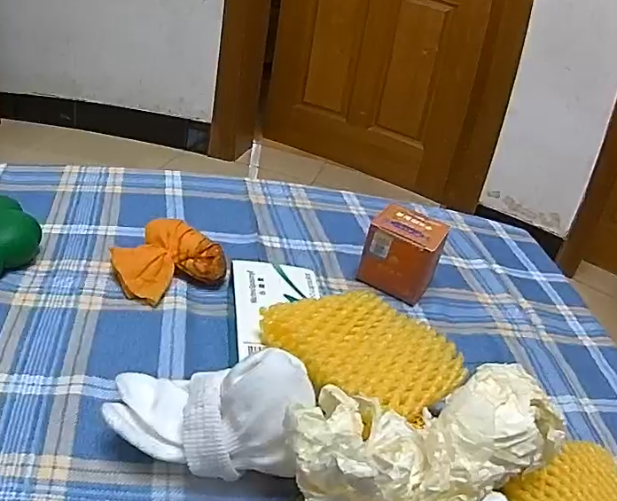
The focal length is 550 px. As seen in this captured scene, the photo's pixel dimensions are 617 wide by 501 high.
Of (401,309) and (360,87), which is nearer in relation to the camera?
(401,309)

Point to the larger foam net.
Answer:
[360, 348]

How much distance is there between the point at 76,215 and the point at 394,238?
0.724ft

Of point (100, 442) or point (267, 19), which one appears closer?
point (100, 442)

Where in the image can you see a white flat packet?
(268,291)

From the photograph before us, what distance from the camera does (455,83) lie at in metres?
1.89

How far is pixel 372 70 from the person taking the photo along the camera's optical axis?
200.7 centimetres

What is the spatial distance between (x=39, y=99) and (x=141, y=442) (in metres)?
2.23

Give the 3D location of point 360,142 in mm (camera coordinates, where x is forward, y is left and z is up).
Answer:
(2127, -215, 426)

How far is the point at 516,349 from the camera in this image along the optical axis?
13.31 inches

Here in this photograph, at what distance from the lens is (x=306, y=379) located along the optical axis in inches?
7.83

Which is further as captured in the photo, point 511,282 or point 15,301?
point 511,282

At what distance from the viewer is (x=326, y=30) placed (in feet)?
6.59

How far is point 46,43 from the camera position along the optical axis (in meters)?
1.91

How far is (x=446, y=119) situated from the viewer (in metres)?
1.96

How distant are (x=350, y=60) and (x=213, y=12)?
54.8 cm

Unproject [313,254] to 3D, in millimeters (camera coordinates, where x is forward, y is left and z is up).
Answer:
(384, -3, -2)

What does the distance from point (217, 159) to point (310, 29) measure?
641 millimetres

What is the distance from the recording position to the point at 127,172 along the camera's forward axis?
44.4cm
